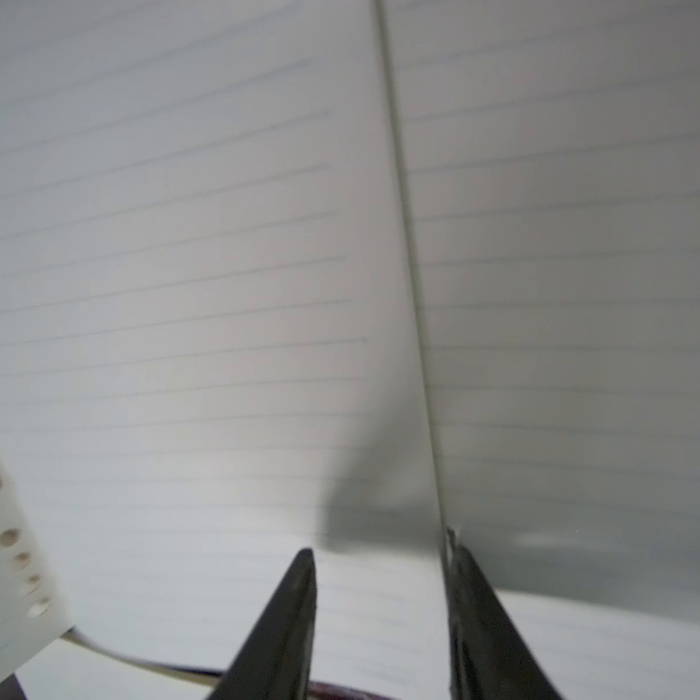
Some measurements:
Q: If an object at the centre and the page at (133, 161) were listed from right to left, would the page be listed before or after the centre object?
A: after
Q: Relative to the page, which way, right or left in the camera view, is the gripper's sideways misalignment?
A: right
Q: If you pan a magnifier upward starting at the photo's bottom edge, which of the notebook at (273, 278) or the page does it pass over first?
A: the notebook
